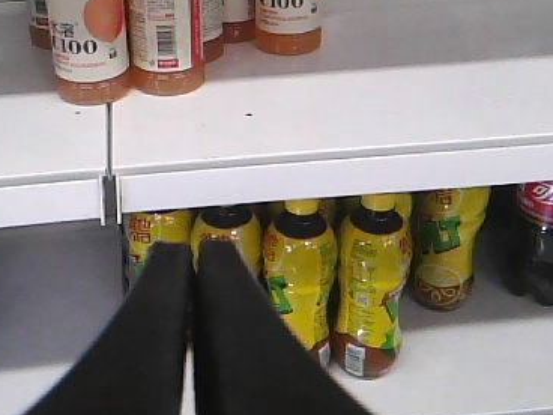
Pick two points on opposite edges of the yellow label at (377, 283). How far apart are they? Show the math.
Actual span ≈ 5.6 cm
Endpoints: (339, 282), (402, 285)
Span in the image = √((402 − 339)² + (285 − 282)²) = 63 px
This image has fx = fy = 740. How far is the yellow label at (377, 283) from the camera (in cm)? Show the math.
Depth = focal length × actual span ÷ span in the image = 740 × 5.6 ÷ 63 = 65.8 cm
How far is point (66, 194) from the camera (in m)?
0.524
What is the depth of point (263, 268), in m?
0.702
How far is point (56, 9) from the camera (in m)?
0.585
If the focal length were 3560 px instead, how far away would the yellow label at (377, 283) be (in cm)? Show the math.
Depth = focal length × actual span ÷ span in the image = 3560 × 5.6 ÷ 63 = 316.4 cm
